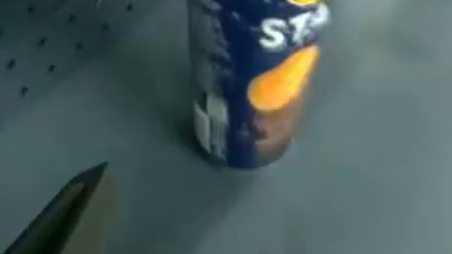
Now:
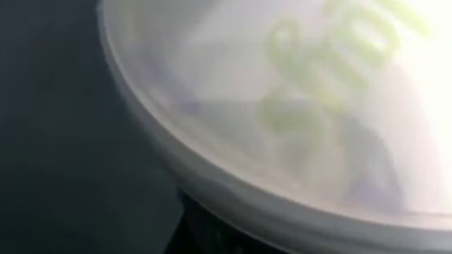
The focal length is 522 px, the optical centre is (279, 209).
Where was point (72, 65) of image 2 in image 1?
hidden
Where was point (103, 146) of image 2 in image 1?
hidden
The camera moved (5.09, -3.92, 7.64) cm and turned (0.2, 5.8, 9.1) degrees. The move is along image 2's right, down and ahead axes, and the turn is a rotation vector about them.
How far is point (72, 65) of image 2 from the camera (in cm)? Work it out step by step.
In image 1: hidden, so can't triangulate
Depth ≈ 33.1 cm
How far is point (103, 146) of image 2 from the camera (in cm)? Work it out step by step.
In image 1: hidden, so can't triangulate
Depth ≈ 30.1 cm
